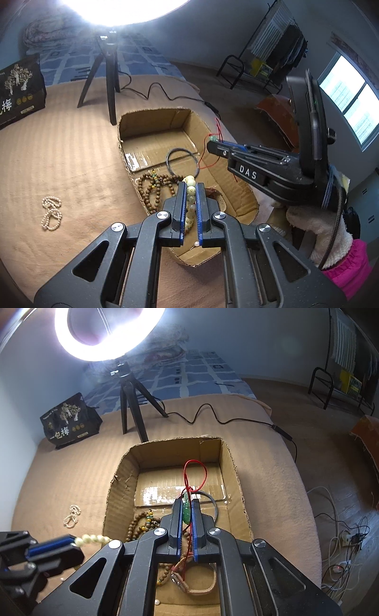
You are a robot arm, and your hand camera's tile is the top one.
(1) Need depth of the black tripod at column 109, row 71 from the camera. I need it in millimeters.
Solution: 231 millimeters
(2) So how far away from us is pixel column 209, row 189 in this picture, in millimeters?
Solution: 250 millimeters
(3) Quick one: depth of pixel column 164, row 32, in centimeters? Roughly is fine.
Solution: 118 centimeters
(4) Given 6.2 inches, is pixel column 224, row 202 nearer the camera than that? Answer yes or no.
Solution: no
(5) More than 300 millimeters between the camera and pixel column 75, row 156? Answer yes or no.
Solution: no
